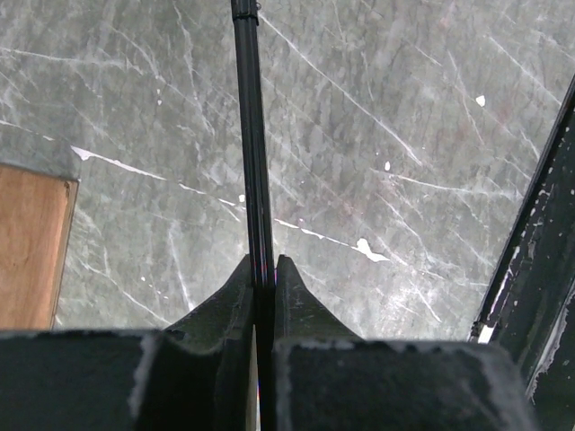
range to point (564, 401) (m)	0.37
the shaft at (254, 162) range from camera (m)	0.11
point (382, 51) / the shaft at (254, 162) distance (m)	0.30
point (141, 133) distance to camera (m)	0.38
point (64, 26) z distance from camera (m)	0.37
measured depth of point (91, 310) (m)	0.39
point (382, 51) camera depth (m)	0.36
